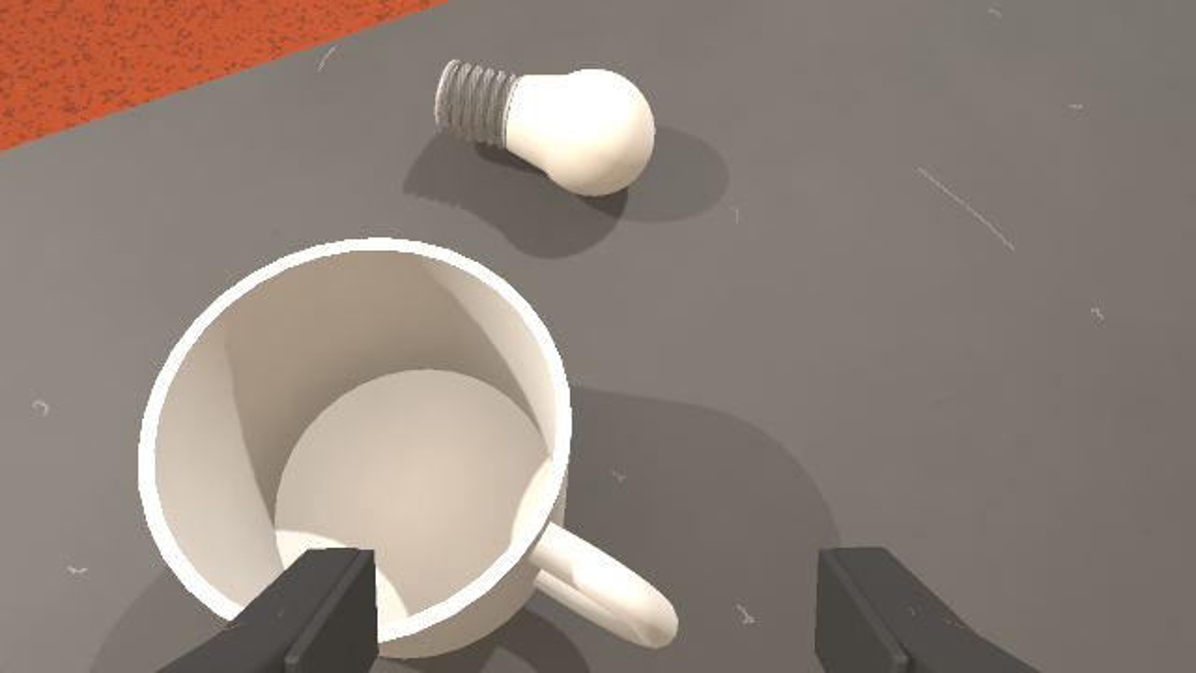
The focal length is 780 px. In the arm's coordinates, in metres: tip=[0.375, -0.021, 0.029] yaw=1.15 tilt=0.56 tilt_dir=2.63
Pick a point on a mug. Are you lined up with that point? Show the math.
Mug: at (380, 447)
Going straight down, the gripper lands at: (575, 637)
Offset right in the image ~ -0.061 m
Offset up in the image ~ 0.054 m
Image right, in the arm's axes = (cos(yaw), sin(yaw)) = (cos(1.15), sin(1.15)) = (0.408, 0.913)
Image up, in the arm's axes = (-sin(yaw), cos(yaw)) = (-0.913, 0.408)
Move = offset right * image right + offset up * image up = -0.061 * (0.408, 0.913) + 0.054 * (-0.913, 0.408) = (-0.074, -0.034) m
New position = tip + move = (0.375, -0.021) + (-0.074, -0.034) = (0.301, -0.055) m
Distance to move = sqrt((-0.074)**2 + (-0.034)**2) = 0.081 m
Lined up (within 0.02 m)? 0.081 >= 0.02, so no
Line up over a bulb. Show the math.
Bulb: at (554, 122)
Going straight down, the gripper lands at: (575, 637)
Offset right in the image ~ -0.010 m
Offset up in the image ~ 0.155 m
Image right, in the arm's axes = (cos(yaw), sin(yaw)) = (cos(1.15), sin(1.15)) = (0.408, 0.913)
Image up, in the arm's axes = (-sin(yaw), cos(yaw)) = (-0.913, 0.408)
Move = offset right * image right + offset up * image up = -0.010 * (0.408, 0.913) + 0.155 * (-0.913, 0.408) = (-0.146, 0.054) m
New position = tip + move = (0.375, -0.021) + (-0.146, 0.054) = (0.229, 0.033) m
Distance to move = sqrt((-0.146)**2 + 0.054**2) = 0.156 m
Lined up to begin with (within 0.02 m)? 0.156 >= 0.02, so no
